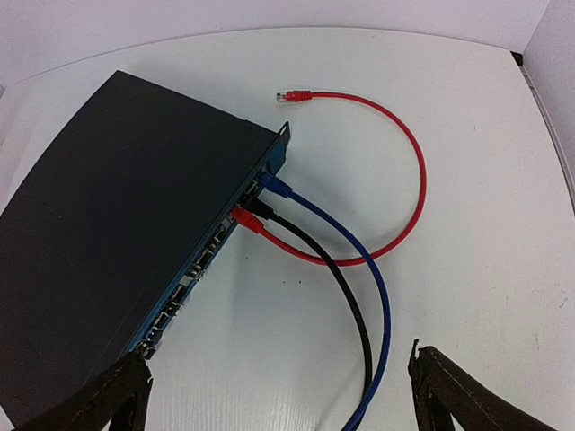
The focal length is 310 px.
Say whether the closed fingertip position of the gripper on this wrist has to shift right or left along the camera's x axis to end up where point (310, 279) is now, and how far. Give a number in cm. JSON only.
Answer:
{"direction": "right", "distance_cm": 2.8}

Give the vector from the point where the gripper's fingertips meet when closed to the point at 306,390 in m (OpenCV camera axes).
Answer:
(0.023, 0.102, 0.150)

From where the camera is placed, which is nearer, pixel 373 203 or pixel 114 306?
pixel 114 306

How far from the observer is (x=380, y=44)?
0.394m

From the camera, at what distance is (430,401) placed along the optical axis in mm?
80

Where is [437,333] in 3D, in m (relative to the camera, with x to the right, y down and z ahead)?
(0.145, 0.109, 0.248)

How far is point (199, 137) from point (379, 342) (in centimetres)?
26.3

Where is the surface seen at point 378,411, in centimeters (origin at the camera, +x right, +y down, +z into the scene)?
(8.7, 17.4, 22.8)

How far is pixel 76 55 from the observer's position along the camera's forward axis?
1.546ft

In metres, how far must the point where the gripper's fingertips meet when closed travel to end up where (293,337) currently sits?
0.178

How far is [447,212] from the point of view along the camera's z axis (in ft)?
0.953

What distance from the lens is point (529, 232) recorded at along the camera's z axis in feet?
0.885

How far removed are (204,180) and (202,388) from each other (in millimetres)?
196

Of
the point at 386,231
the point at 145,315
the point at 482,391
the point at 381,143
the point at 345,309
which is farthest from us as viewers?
the point at 381,143

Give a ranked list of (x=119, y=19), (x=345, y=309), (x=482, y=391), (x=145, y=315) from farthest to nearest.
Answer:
(x=119, y=19) → (x=345, y=309) → (x=145, y=315) → (x=482, y=391)

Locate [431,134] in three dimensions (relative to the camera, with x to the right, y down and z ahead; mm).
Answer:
(178, -97, 328)

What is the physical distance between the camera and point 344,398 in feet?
0.776

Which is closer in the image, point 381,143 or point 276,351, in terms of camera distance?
point 276,351

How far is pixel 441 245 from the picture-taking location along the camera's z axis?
27.9cm

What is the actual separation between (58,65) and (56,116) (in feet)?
0.607

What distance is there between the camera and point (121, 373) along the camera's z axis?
0.077 m

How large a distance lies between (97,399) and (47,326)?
0.888 feet

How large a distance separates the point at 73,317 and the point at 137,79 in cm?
30.2

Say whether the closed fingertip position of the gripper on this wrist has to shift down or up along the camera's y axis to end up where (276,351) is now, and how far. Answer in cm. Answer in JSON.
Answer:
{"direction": "down", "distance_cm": 6.9}

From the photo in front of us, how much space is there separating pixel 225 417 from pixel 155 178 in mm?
240

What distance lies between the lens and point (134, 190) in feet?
0.941

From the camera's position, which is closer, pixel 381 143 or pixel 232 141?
pixel 232 141
